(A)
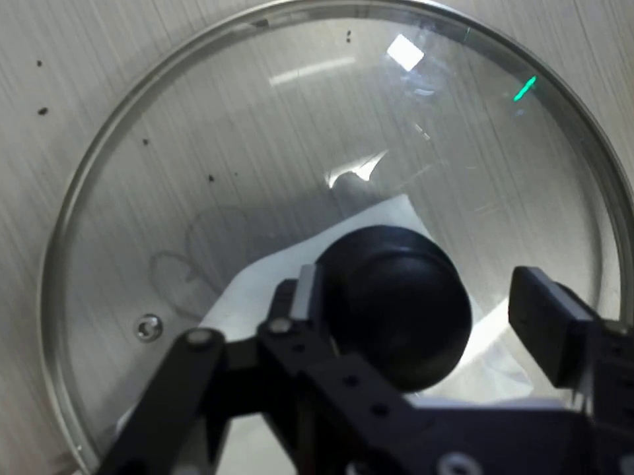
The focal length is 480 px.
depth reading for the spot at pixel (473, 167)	220 mm.
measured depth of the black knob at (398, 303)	153 mm.
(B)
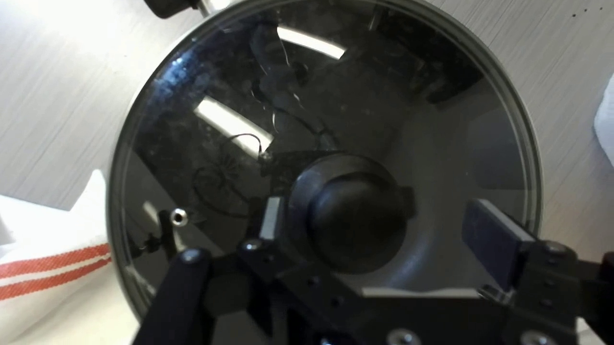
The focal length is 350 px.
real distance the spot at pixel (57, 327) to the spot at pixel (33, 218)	90 mm.
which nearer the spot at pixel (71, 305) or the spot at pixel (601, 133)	The spot at pixel (71, 305).
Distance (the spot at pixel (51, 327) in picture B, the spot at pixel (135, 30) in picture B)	249 mm.
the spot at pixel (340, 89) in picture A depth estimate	213 mm.
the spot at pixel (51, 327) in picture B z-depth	283 mm.
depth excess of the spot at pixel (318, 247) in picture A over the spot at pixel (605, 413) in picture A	128 mm.
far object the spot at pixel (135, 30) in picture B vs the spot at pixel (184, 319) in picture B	The spot at pixel (135, 30) in picture B.
